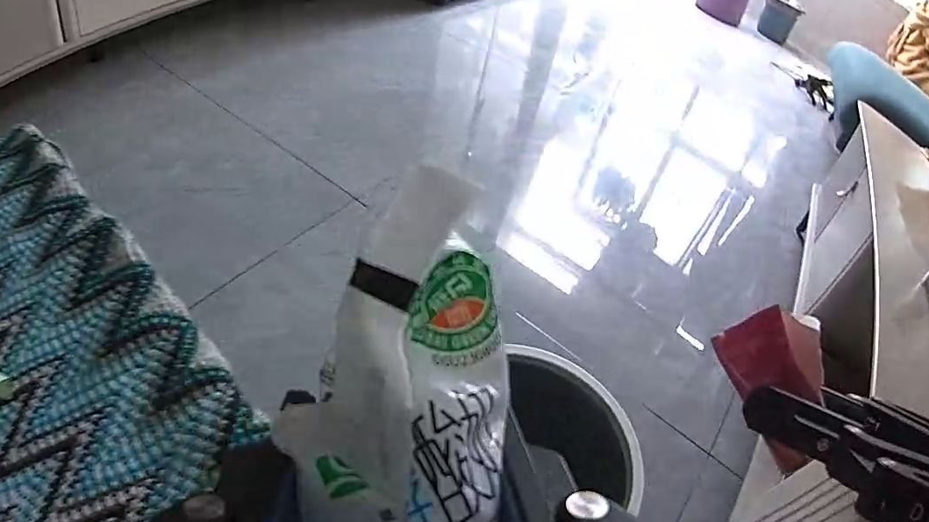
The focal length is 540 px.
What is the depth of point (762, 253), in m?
1.117
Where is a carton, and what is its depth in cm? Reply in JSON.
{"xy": [768, 367], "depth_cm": 17.4}
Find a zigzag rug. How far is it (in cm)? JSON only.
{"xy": [71, 305], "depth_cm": 25.4}
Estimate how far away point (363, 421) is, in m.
0.089
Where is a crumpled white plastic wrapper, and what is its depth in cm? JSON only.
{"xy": [422, 402], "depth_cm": 8.7}
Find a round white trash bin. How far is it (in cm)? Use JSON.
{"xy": [589, 419], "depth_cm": 51.1}
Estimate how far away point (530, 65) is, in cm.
157.0
